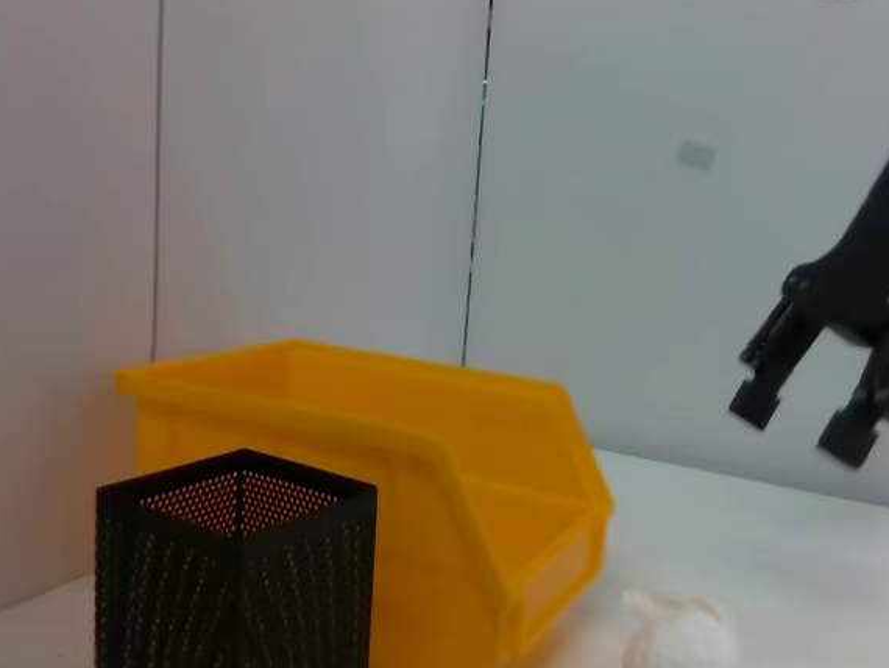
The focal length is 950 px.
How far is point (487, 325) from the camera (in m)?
0.894
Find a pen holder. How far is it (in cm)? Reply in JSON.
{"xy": [237, 586], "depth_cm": 29.8}
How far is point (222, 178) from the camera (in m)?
0.573
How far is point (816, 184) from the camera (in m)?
0.760
